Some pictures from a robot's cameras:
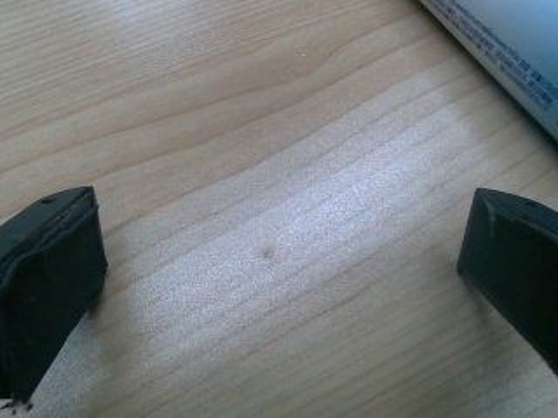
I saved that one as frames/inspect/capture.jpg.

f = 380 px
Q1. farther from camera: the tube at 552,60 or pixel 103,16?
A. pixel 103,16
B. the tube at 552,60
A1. A

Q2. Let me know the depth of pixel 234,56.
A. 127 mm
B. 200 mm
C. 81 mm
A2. A

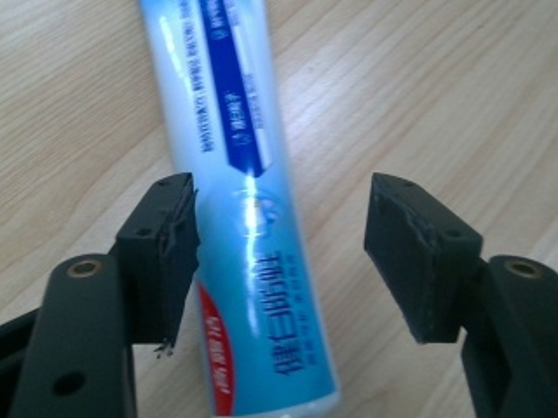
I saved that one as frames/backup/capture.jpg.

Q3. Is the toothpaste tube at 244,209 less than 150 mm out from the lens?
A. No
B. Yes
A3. B

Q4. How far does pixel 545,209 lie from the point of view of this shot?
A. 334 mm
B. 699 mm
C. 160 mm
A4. C

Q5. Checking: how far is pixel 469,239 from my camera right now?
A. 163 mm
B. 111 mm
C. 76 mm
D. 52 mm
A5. C

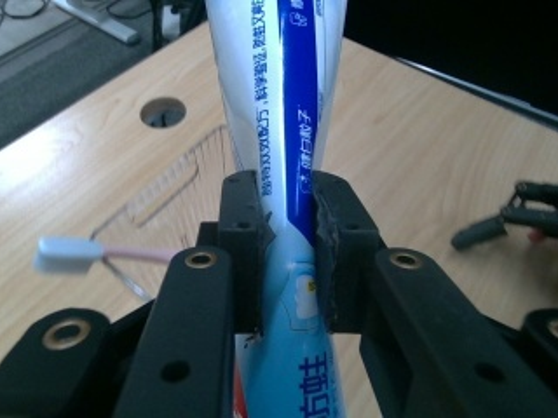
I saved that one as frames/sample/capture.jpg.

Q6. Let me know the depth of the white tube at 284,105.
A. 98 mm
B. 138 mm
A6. A

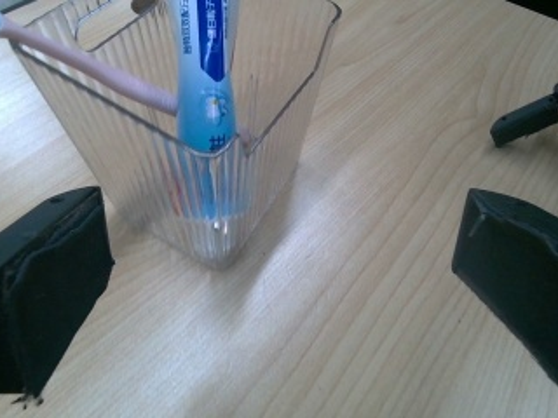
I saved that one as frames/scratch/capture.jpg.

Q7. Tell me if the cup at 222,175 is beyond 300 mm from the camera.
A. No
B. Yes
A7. A

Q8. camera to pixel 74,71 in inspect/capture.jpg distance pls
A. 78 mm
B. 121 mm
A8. B

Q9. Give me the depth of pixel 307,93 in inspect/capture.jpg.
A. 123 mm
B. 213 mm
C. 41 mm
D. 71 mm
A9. A

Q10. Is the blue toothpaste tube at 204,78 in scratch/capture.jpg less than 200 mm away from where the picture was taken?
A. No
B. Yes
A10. B

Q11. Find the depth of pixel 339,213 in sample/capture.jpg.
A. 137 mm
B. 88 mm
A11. B

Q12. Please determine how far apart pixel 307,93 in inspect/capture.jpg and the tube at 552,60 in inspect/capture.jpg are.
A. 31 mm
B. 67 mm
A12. B

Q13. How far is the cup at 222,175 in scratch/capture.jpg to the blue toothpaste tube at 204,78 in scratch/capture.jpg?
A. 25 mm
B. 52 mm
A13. B

